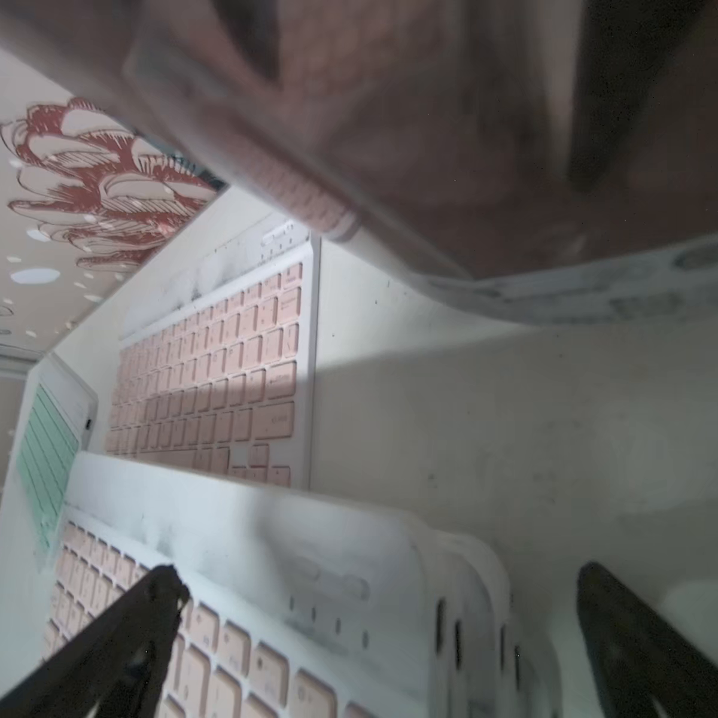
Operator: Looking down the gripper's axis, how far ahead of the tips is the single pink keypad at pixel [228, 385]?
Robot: About 123mm, forward only.
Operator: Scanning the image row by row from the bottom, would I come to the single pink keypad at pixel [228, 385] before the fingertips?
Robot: No.
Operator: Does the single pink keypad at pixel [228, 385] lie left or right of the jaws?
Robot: Left, that's it.
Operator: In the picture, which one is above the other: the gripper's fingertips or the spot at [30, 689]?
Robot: In the picture, the gripper's fingertips are above the spot at [30, 689].
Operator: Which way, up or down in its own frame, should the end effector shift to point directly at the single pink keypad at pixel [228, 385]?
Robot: Shift down.
